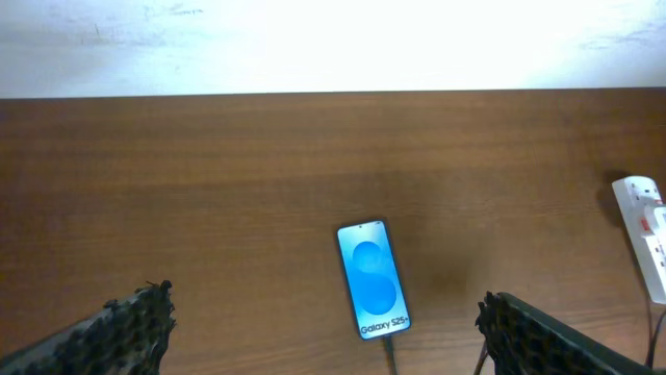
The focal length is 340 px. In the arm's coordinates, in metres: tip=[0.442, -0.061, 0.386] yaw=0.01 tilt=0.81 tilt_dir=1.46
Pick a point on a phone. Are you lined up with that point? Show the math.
Phone: pixel (370, 271)
Where the gripper would land if lowered vertically: (295, 308)
Error right in the image ≈ 0.106 m
Error up in the image ≈ 0.051 m
Image right, in the arm's axes = (cos(yaw), sin(yaw)) = (cos(0.01), sin(0.01)) = (1.000, 0.010)
Image up, in the arm's axes = (-sin(yaw), cos(yaw)) = (-0.010, 1.000)
Move = error right × image right + error up × image up = 0.106 × (1.000, 0.010) + 0.051 × (-0.010, 1.000) = (0.105, 0.052) m
Target = tip + move = (0.442, -0.061) + (0.105, 0.052) = (0.547, -0.009) m
Distance to move = √(0.105² + 0.052²) = 0.117 m
Lined up (within 0.02 m)? 0.117 ≥ 0.02, so no
